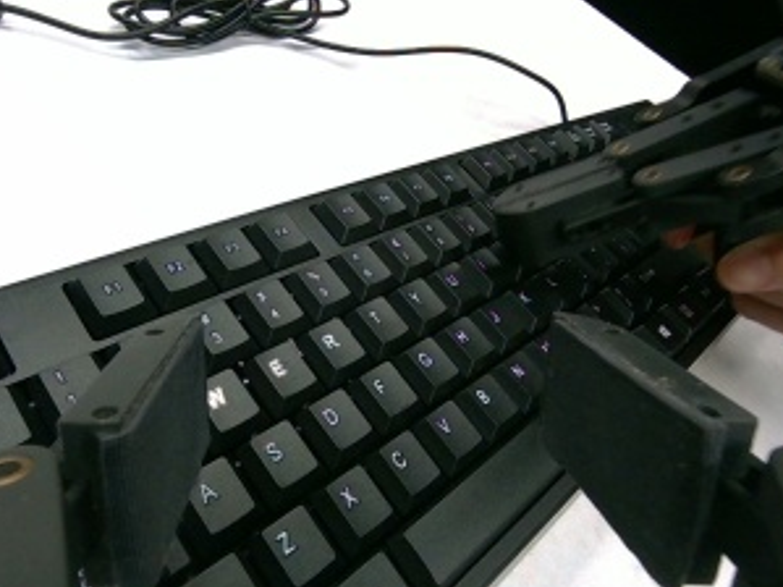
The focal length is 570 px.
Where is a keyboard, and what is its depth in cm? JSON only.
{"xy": [381, 486], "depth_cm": 14.7}
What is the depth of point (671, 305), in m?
0.24
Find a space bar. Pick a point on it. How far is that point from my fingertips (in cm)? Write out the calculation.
Where the fingertips would meet: at (378, 350), depth ≈ 11.4 cm
Space bar: at (443, 541), depth ≈ 14.1 cm
Ahead = object depth − fingertip depth = 14.1 − 11.4 = 2.7 cm
Right of the fingertips ≈ 1.9 cm
Down from the fingertips ≈ 4.9 cm
Distance = √(ahead² + right² + down²) = √(2.7² + 1.9² + 4.9²) = 5.9 cm
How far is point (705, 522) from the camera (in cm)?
6.9
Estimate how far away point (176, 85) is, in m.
0.25
